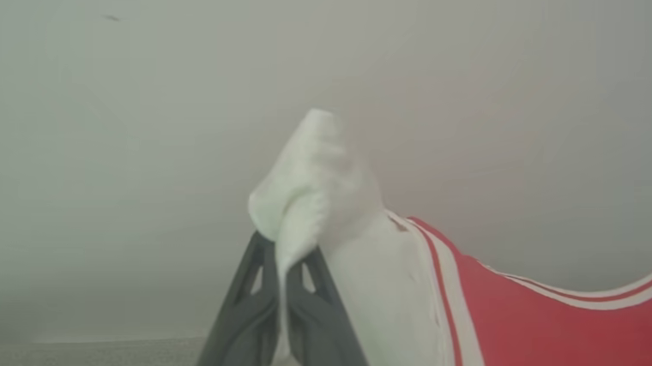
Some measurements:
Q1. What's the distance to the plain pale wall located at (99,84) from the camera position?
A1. 30.3 centimetres.

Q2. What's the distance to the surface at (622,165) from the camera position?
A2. 40.2 centimetres.

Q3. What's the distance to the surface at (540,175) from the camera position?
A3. 39.5 centimetres.

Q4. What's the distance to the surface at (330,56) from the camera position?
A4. 31.6 centimetres.

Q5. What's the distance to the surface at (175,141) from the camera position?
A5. 33.3 centimetres.

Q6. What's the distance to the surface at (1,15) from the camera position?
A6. 27.2 centimetres.

